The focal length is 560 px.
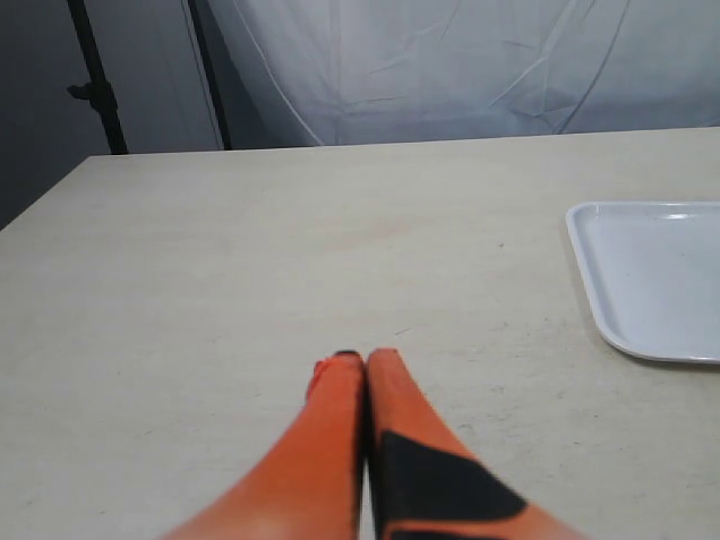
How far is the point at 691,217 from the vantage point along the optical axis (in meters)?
0.507

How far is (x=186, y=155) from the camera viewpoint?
0.725 m

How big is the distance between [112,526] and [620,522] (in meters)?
0.260

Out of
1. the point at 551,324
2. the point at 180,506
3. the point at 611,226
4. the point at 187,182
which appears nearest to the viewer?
the point at 180,506

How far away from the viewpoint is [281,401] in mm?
365

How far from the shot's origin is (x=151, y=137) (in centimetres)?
102.2

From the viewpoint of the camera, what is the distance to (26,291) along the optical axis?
0.488m

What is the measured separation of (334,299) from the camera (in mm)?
446

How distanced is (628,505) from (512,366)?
106 millimetres

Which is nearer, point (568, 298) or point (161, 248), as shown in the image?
point (568, 298)

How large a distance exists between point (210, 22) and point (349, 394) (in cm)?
79.0

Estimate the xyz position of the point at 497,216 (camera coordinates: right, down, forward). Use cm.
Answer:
(13.3, -5.2, 53.9)

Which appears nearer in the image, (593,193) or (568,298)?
(568,298)

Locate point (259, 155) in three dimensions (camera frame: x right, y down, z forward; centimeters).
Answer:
(-12.8, -14.6, 70.5)

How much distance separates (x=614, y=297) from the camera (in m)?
0.427

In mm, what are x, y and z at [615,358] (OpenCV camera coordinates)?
(170, 59, 378)

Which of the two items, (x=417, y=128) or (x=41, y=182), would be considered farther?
(x=41, y=182)

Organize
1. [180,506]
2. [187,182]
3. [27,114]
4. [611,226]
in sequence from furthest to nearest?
[27,114]
[187,182]
[611,226]
[180,506]

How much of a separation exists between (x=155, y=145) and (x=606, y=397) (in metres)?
0.918

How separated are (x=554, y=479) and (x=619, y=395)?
0.079 m

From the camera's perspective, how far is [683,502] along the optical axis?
0.295 m

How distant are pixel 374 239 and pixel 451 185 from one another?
0.135 metres

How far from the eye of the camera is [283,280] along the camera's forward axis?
472 millimetres
